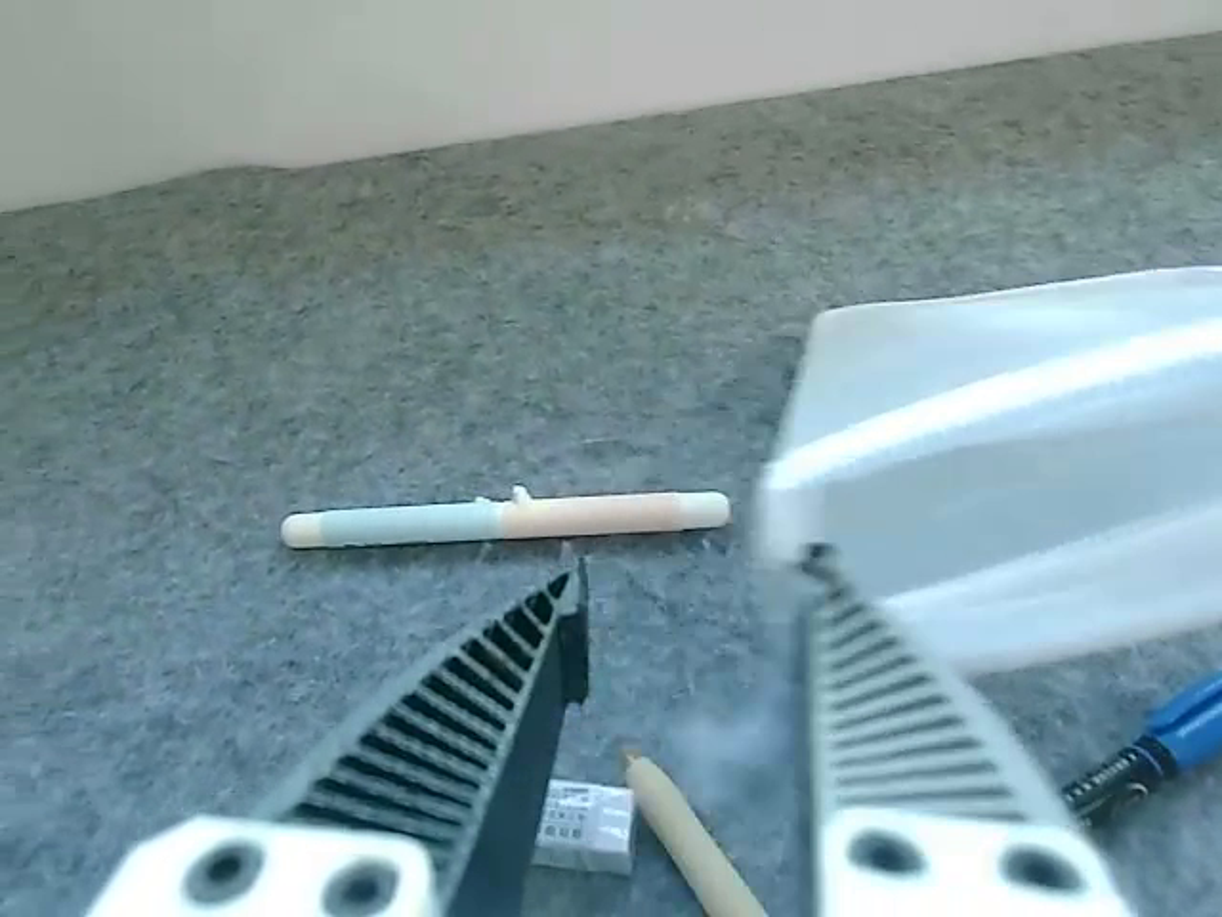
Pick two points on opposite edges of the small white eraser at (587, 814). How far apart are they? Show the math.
True size ≈ 1.9 cm
Edge pixels: (582, 869), (591, 784)
Size in pixels = √((591 - 582)² + (869 - 784)²) = 85 px
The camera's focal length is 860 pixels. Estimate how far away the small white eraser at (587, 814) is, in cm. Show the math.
Distance from the camera = focal length · true size / size in pixels = 860 · 1.9 / 85 = 19.2 cm
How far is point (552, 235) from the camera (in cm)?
38.9
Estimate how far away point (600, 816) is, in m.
0.202
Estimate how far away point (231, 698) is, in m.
0.245
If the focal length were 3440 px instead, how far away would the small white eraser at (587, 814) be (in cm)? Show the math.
Distance from the camera = focal length · true size / size in pixels = 3440 · 1.9 / 85 = 76.9 cm
